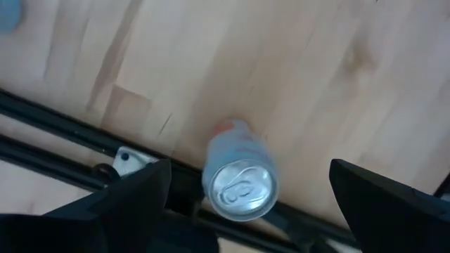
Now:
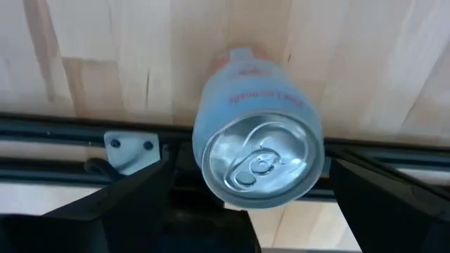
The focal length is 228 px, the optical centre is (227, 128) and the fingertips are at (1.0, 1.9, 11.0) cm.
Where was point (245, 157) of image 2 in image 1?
[235, 183]
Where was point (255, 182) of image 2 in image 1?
[236, 200]
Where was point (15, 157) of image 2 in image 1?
[28, 143]
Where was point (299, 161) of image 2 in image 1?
[264, 194]
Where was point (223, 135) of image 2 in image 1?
[227, 167]
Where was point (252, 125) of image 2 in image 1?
[245, 166]
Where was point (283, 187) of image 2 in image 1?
[250, 209]
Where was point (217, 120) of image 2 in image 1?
[227, 158]
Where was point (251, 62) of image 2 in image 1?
[248, 132]
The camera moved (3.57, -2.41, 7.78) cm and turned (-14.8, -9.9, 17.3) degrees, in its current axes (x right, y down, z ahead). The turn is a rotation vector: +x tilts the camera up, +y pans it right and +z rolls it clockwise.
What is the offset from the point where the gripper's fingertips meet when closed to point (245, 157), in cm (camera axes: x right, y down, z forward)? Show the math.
In image 1: (235, 183)
Lens distortion: small
Without the rotation = (235, 183) rotated by (14.8, 9.9, -17.3) degrees = (281, 114)
Shift in y = 114 - 157 = -43 px
Pixels from centre = 114 - 128 = -14 px
Depth = (focal length * move down - pixels from centre * move ahead) / shift = (228 * (-2.41) - (-14) * 7.78) / (-43) = (-549.48 - (-108.92)) / (-43) = -440.56 / (-43) = 10.2 cm
Right of the camera = (x - centre x) * depth / focal length = (245 - 227) * 10.2 / 228 = 0.8 cm
Down from the camera = (y - centre y) * depth / focal length = (157 - 128) * 10.2 / 228 = 1.3 cm
From the fingertips = (right, down, depth) - fingertips = (0.8, 1.3, 10.2) - (1.0, 1.9, 11.0) = (-0.2, -0.6, -0.8) cm
Would the fingertips close on that exact spot? yes
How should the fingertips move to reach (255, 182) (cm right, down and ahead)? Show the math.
In image 1: (236, 200)
Lens distortion: small
Without the rotation = (236, 200) rotated by (14.8, 9.9, -17.3) degrees = (287, 129)
Shift in y = 129 - 182 = -53 px
Pixels from centre = 129 - 128 = 1 px
Depth = (focal length * move down - pixels from centre * move ahead) / shift = (228 * (-2.41) - 1 * 7.78) / (-53) = (-549.48 - 7.78) / (-53) = -557.26 / (-53) = 10.5 cm
Right of the camera = (x - centre x) * depth / focal length = (255 - 227) * 10.5 / 228 = 1.3 cm
Down from the camera = (y - centre y) * depth / focal length = (182 - 128) * 10.5 / 228 = 2.5 cm
From the fingertips = (right, down, depth) - fingertips = (1.3, 2.5, 10.5) - (1.0, 1.9, 11.0) = (0.3, 0.6, -0.5) cm
Would the fingertips close on that exact spot? yes
